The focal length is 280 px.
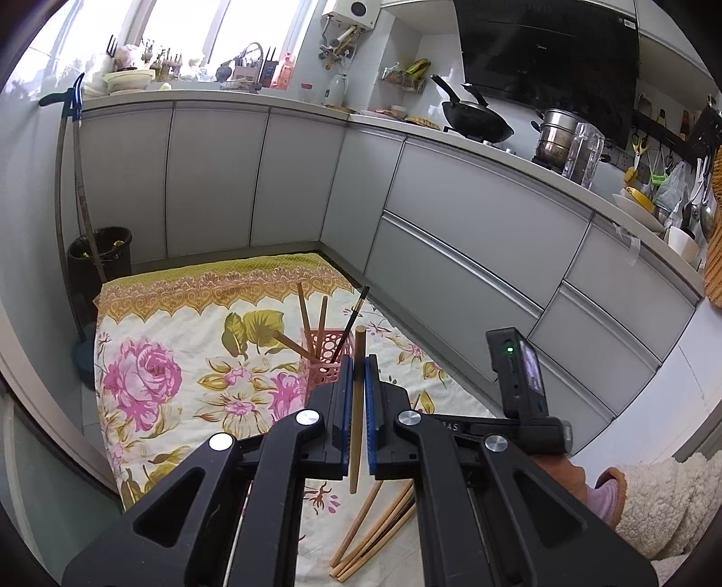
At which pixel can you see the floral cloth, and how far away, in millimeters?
(158, 361), 351 millimeters

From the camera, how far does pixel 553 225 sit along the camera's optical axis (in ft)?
2.041

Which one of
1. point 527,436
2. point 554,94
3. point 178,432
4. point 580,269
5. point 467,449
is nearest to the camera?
point 467,449

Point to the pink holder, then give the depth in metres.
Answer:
(326, 366), 0.345 metres

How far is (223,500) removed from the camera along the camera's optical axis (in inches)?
1.83

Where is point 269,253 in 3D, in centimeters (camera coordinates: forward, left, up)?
(132.5, 45.5, 20.7)

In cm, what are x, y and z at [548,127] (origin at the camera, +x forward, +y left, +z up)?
(69.5, -67.3, 60.3)

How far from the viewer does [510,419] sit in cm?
17.2

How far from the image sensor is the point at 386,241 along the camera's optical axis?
1124 millimetres

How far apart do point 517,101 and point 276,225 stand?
1.352 m

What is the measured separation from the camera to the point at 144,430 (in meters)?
0.257

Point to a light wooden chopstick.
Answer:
(358, 398)

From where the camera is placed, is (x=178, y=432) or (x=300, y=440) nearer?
(x=300, y=440)

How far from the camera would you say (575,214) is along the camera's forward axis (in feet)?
1.850

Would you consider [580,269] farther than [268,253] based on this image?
No

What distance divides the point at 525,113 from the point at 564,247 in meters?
0.871

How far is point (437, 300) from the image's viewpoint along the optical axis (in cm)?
98.4

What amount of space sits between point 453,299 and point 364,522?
79.1cm

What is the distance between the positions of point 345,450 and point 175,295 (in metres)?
0.558

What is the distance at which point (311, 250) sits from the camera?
4.897 ft
